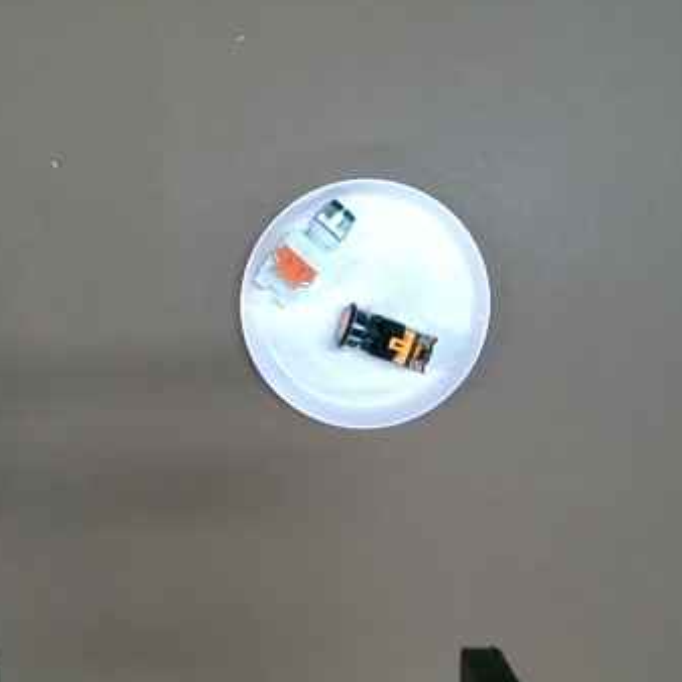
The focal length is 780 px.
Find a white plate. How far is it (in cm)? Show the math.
Position in the image: (408, 265)
Edges: (276, 391), (453, 215)
Apparent span = √((453 - 276)² + (391 - 215)²) = 250 px
Real span ≈ 18.5 cm
Depth = focal length × real span / apparent span = 780 × 18.5 / 250 = 57.7 cm
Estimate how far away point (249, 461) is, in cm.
61.8
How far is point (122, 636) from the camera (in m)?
0.64
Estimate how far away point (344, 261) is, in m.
0.59
